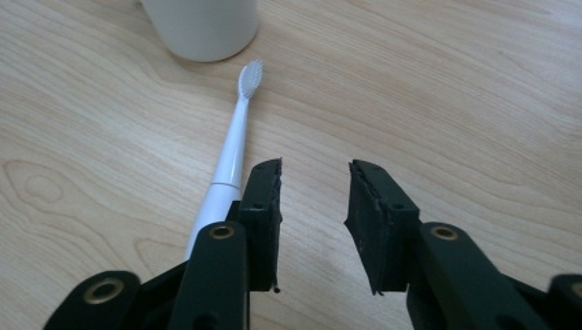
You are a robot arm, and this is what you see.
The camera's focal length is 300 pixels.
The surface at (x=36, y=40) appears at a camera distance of 21.5 cm.
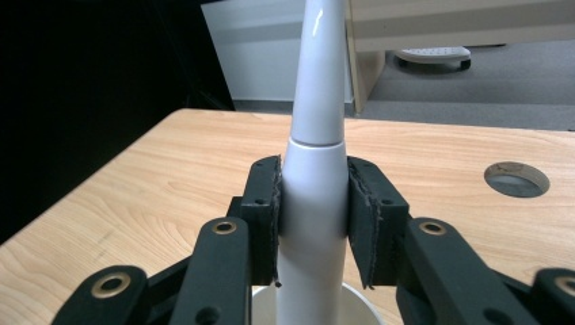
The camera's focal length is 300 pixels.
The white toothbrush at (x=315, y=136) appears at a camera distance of 8.4 cm.
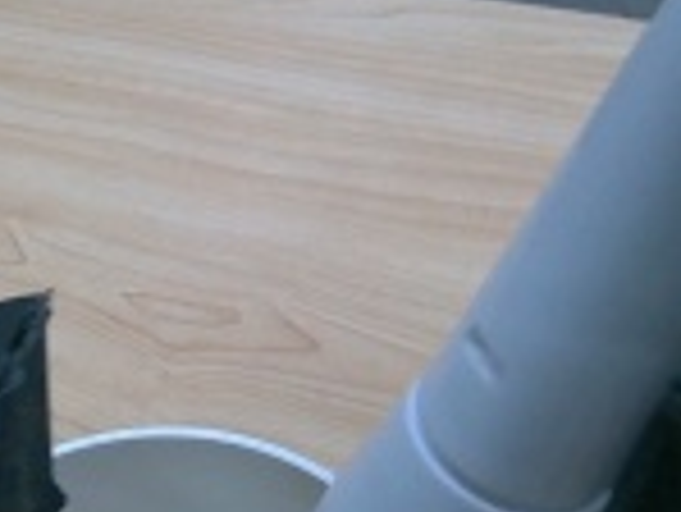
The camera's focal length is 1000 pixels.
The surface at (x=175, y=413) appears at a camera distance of 25.7 cm.
